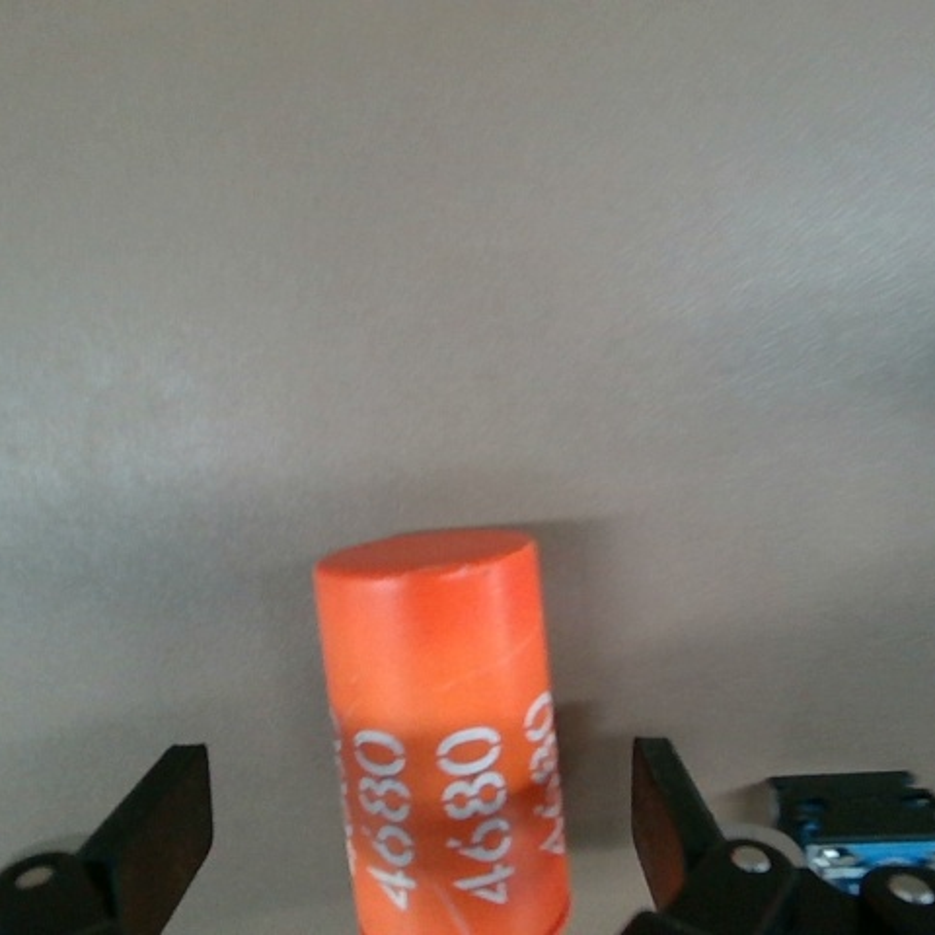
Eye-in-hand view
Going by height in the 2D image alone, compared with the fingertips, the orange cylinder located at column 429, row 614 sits higher.
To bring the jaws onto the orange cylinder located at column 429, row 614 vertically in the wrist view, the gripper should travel 4 centimeters up.
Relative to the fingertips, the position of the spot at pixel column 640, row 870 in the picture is lower.
